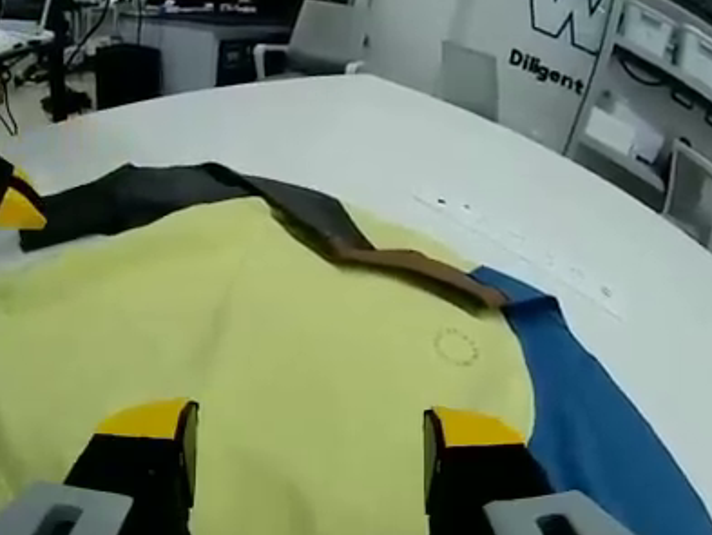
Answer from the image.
The point at (508, 111) — depth?
[A] 2259 mm
[B] 1050 mm
[C] 1540 mm
Answer: [A]
At what distance from the camera does the point at (604, 140) appear?
[A] 852 mm
[B] 1543 mm
Answer: [B]
delta depth the point at (104, 116) vs the point at (209, 441)?
[A] 270 mm
[B] 148 mm
[C] 493 mm
[D] 81 mm
Answer: [A]
In this picture, how far from the camera is the point at (562, 441)?
[A] 212 mm
[B] 98 mm
Answer: [A]
At what distance from the camera does the point at (288, 463) appear?
[A] 169 mm
[B] 95 mm
Answer: [A]
Can you tell how far the point at (35, 175) is from the camera?
[A] 191 mm
[B] 291 mm
Answer: [B]
how far away is the point at (604, 140) from the point at (562, 441)
[A] 1875 mm
[B] 5807 mm
[C] 2733 mm
[D] 3984 mm
Answer: [A]
